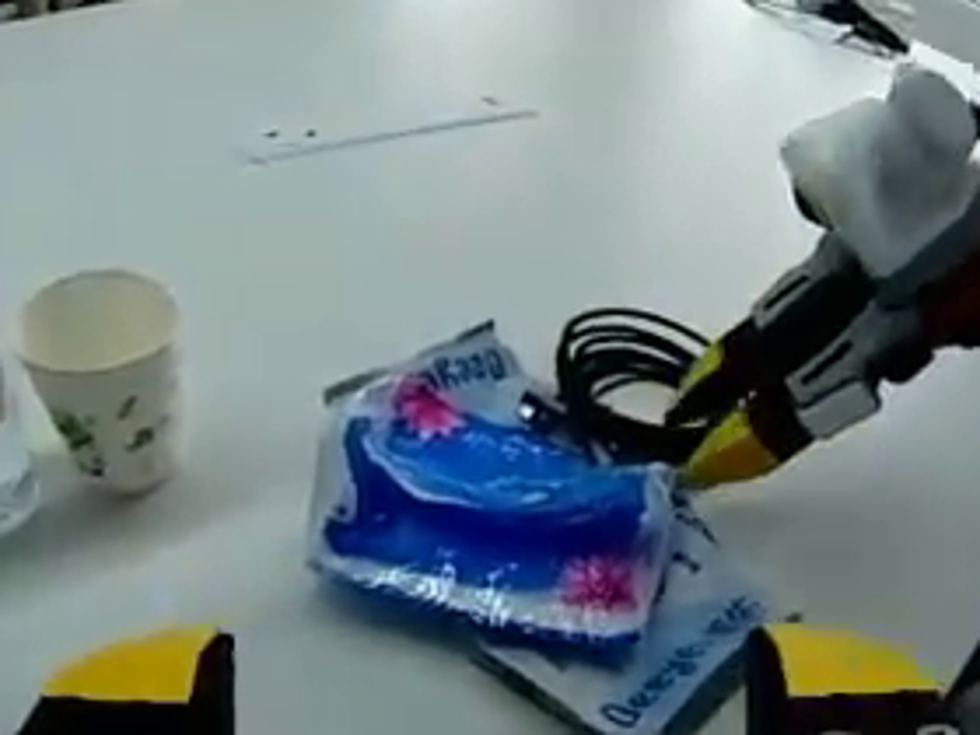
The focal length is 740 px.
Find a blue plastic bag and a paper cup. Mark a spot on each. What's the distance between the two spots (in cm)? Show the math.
Blue plastic bag: at (463, 516), depth ≈ 27.8 cm
Paper cup: at (106, 393), depth ≈ 25.3 cm
Gap across the image ≈ 14.4 cm
Depth gap = 27.8 − 25.3 = 2.5 cm
Distance = √(gap across the image² + depth gap²) = √(14.4² + 2.5²) = 14.6 cm
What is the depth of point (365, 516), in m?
0.279
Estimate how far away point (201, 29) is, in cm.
82.5
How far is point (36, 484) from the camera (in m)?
0.287
